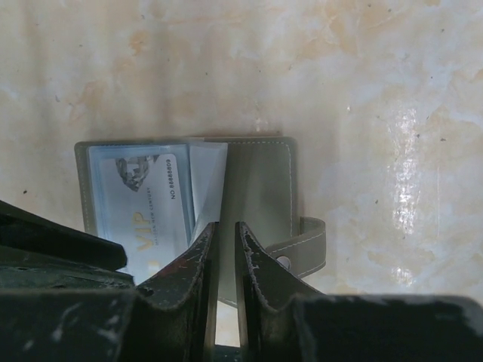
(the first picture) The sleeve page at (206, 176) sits 7.8 inches from the camera.
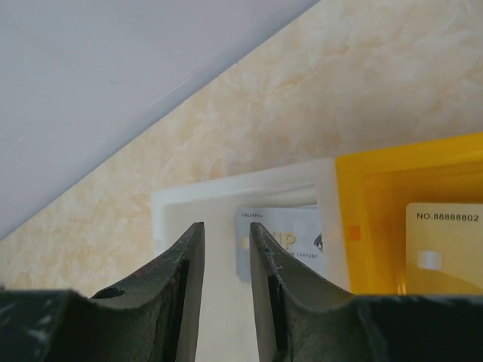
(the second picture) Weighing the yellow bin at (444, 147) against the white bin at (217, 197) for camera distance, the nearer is the yellow bin.
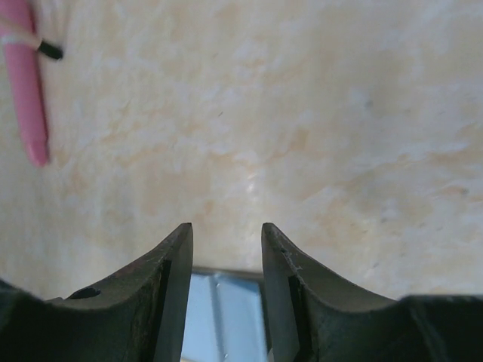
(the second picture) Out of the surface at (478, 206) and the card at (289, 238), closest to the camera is the surface at (478, 206).
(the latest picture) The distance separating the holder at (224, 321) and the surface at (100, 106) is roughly 11.3 inches.
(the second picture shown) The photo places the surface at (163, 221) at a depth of 8.2 inches.
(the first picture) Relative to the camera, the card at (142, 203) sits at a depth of 8.3 inches.
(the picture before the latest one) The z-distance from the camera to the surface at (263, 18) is 9.9 inches.
